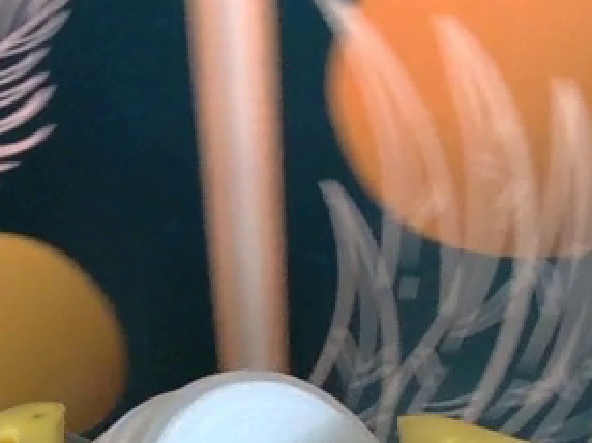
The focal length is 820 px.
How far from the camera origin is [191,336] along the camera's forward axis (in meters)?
0.549

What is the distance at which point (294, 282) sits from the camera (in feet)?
1.718

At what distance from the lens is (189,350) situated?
55.5 cm

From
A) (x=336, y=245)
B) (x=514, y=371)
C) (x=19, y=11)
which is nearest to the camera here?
(x=19, y=11)

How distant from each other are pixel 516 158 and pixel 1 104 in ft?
0.992

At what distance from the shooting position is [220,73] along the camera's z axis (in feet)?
1.502

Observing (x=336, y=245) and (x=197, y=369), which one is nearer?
(x=336, y=245)

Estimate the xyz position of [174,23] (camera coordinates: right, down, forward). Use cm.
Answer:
(-6.7, -11.0, 44.5)

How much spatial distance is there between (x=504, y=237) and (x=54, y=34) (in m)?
0.287

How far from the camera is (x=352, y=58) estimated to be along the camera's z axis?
1.476 ft

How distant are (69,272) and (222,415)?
454mm

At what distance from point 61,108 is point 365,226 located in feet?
0.641

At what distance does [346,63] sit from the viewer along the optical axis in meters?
0.451

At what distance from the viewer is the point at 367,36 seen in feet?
1.455

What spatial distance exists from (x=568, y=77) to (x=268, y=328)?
0.239m

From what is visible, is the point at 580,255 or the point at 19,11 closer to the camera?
the point at 19,11

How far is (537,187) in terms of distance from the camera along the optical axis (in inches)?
18.98

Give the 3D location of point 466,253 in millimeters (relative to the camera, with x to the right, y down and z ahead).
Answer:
(101, 18, 506)

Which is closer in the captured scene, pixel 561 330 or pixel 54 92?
pixel 54 92

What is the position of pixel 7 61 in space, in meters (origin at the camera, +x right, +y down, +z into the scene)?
(-0.169, -0.094, 0.461)

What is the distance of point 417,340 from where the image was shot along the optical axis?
0.539 m

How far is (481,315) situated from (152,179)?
0.723 feet

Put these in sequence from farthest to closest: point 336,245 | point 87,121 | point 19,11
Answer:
1. point 336,245
2. point 87,121
3. point 19,11
